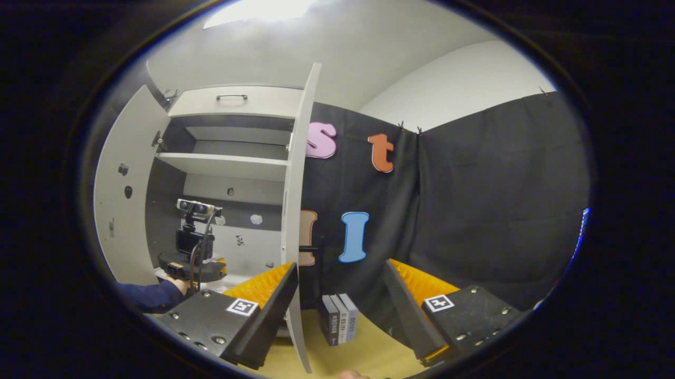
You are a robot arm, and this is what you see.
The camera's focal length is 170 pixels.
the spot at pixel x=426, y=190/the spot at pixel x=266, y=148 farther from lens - the spot at pixel x=426, y=190
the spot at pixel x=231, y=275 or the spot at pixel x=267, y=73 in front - the spot at pixel x=231, y=275
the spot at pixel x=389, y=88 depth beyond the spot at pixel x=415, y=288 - 119.8 cm
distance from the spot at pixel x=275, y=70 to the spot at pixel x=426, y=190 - 160.8 cm
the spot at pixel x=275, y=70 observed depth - 103.9 cm
